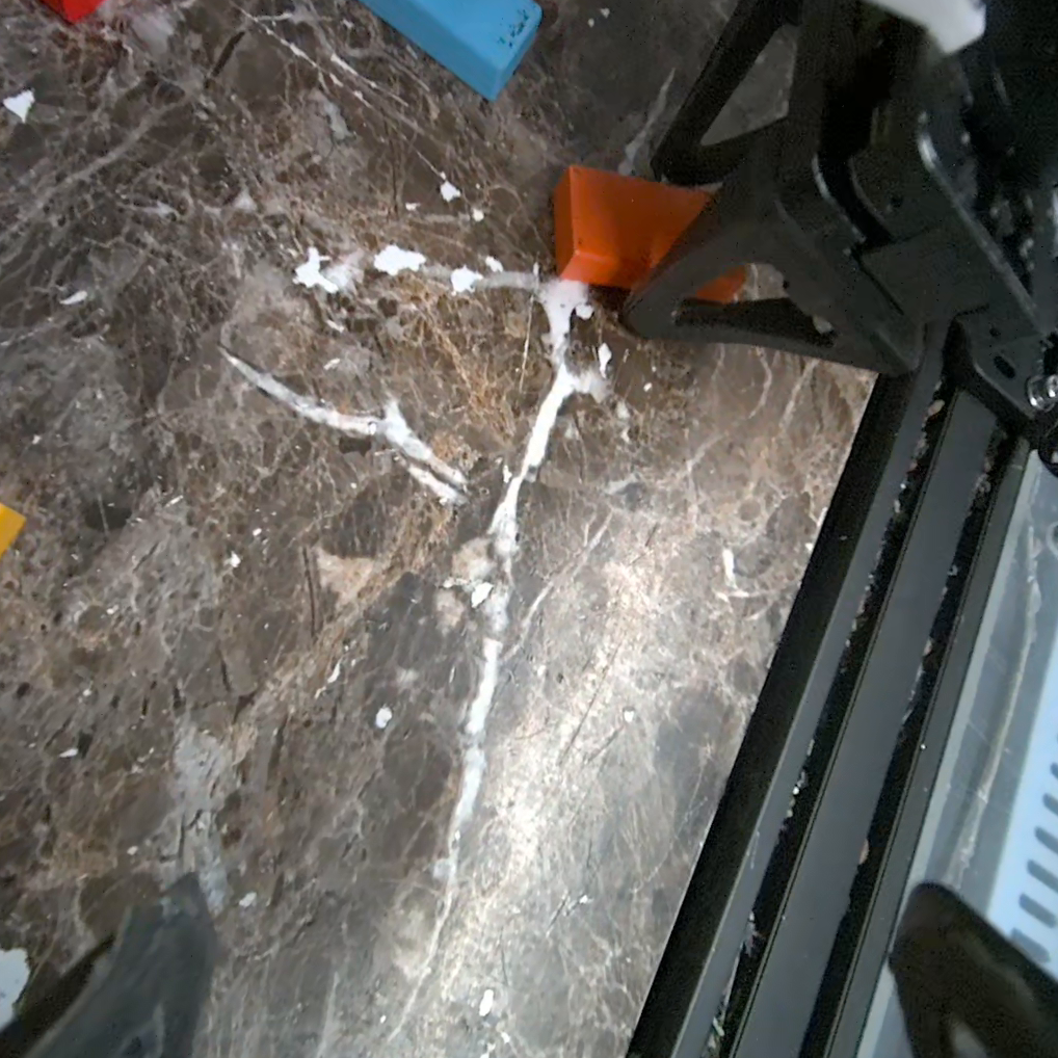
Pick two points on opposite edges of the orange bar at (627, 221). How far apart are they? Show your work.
Actual size ≈ 3.3 cm
Edges: (614, 287), (636, 178)
Apparent size = √((636 − 614)² + (287 − 178)²) = 111 px
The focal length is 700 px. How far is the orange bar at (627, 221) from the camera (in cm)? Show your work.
Depth = focal length × actual size / apparent size = 700 × 3.3 / 111 = 20.8 cm
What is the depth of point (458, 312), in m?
0.208
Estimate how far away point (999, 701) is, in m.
0.244
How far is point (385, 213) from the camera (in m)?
0.206
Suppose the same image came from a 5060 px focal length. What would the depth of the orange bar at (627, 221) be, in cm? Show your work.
Depth = focal length × actual size / apparent size = 5060 × 3.3 / 111 = 150.4 cm
